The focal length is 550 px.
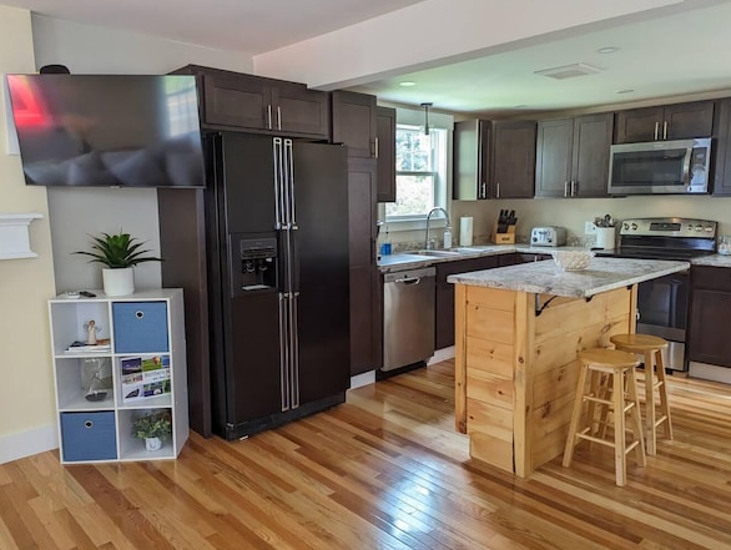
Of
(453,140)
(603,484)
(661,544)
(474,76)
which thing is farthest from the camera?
(453,140)

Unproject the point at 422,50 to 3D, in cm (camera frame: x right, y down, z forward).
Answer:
(30, -119, 289)

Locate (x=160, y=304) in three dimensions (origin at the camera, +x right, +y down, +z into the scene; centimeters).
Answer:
(-112, 16, 297)

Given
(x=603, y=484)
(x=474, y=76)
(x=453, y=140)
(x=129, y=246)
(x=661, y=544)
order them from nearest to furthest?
(x=661, y=544) → (x=603, y=484) → (x=129, y=246) → (x=474, y=76) → (x=453, y=140)

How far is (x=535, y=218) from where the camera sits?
597cm

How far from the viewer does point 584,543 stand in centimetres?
228

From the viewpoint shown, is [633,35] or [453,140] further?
[453,140]

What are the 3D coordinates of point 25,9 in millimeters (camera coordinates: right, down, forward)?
(-1770, -1383, 2805)

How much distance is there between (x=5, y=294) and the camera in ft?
9.53

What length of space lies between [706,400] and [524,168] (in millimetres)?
2641

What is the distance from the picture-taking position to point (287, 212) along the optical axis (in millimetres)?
3320

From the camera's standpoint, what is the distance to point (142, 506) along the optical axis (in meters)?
2.54

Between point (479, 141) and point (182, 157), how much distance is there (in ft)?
11.0

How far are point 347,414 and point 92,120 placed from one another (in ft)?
7.64

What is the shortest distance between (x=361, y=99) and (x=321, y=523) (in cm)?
280

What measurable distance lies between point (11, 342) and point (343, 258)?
1987 mm

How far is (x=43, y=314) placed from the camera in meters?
3.04

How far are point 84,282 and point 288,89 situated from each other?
1.72 m

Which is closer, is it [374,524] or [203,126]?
[374,524]

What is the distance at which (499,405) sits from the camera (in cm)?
287

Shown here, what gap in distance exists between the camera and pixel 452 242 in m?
5.64

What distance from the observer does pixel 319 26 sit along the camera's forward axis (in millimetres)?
3207

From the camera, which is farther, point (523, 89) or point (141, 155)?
point (523, 89)
